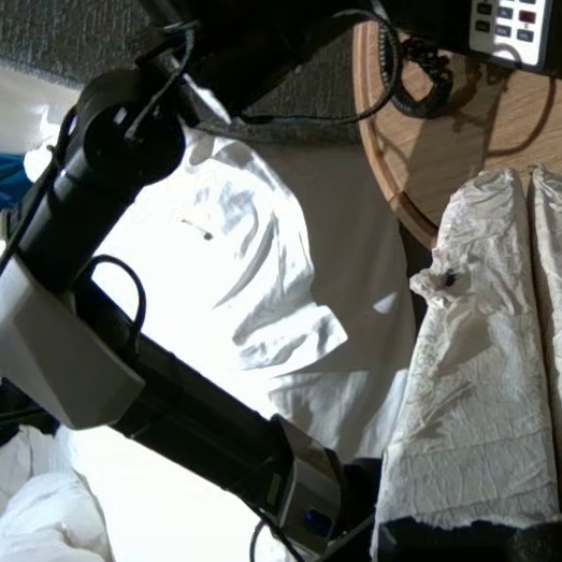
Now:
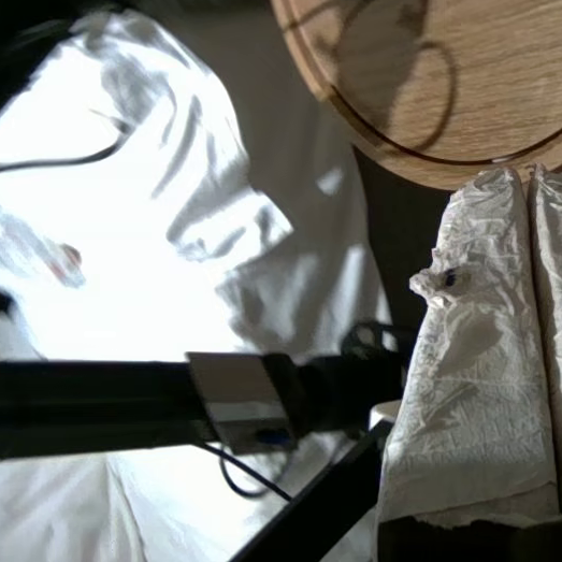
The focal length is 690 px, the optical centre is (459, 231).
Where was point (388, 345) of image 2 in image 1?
hidden
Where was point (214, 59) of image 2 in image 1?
[295, 186]
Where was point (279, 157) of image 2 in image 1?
[342, 277]
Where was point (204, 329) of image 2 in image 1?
hidden
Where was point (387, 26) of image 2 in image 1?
[456, 142]
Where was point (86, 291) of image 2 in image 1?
hidden
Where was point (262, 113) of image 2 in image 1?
[330, 235]
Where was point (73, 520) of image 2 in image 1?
out of view
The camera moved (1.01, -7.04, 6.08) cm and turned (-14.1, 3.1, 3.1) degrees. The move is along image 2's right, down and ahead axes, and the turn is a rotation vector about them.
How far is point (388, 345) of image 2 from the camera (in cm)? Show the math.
Match in image 1: hidden, so can't triangulate
Depth by eye ≈ 79.5 cm
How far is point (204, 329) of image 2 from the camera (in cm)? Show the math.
Match in image 1: hidden, so can't triangulate
Depth by eye ≈ 88.4 cm
